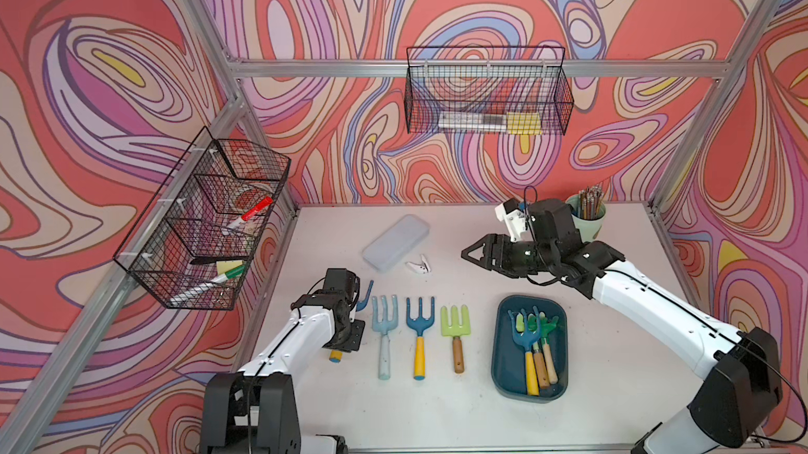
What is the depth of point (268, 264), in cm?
113.7
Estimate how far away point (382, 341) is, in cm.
92.2
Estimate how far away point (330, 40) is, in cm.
88.8
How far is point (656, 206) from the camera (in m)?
1.257
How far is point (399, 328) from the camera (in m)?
0.964
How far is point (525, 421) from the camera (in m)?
0.829
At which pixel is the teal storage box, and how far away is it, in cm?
(508, 374), 87.0 cm
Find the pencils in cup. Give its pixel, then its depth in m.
(590, 198), 0.995 m
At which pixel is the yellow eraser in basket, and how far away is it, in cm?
(525, 119), 92.6 cm
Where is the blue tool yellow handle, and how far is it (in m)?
(527, 338), 0.926 m
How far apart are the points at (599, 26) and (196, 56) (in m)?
0.896
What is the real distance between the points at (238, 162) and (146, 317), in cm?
45.2
